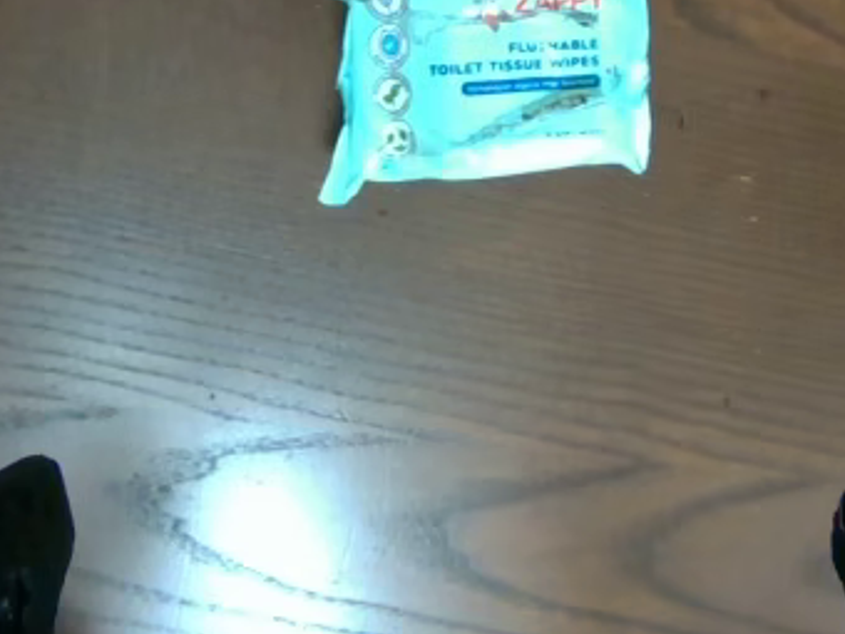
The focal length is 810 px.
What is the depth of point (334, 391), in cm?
31.5
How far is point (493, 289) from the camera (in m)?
0.322
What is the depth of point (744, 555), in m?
0.370
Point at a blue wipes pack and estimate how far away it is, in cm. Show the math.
Pixel: (495, 78)
Opposite edges: (339, 89), (648, 61)
Apparent size = sqrt((648 - 339)**2 + (89 - 61)**2) = 310 px
Actual size ~ 11.0 cm
Distance = focal length * actual size / apparent size = 810 * 11.0 / 310 = 28.7 cm
